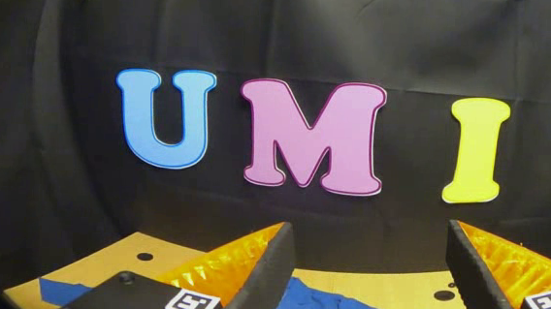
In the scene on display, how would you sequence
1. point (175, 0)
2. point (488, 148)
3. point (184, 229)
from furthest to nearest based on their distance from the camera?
point (184, 229) > point (175, 0) > point (488, 148)

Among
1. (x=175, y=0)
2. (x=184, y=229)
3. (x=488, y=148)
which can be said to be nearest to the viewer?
(x=488, y=148)

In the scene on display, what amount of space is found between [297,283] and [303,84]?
620 millimetres

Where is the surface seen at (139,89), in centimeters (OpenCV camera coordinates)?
(-43.7, -19.7, 89.3)

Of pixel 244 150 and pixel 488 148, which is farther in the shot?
pixel 244 150

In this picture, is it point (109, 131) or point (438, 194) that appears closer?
point (438, 194)

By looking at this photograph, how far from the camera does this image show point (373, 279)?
825 millimetres

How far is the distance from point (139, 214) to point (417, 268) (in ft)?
3.067

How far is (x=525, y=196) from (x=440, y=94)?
0.420 m

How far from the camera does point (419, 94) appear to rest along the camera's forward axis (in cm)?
66.8

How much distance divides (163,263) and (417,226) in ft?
2.568

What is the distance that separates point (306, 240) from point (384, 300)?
0.940 ft

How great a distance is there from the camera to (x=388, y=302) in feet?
2.300

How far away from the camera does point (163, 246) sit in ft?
3.383

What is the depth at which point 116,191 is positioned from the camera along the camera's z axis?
104.0cm

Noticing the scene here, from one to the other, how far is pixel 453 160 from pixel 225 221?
672 mm

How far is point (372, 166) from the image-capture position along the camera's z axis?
2.409ft

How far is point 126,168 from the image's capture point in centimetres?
99.0

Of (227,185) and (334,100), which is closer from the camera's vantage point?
(334,100)

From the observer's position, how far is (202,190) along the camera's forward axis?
3.021ft

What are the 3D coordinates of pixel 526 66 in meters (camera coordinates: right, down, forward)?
(0.645, -0.240, 0.585)

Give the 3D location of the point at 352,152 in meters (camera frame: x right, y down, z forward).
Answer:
(0.184, -0.004, 0.734)

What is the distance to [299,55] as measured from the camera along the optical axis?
737mm
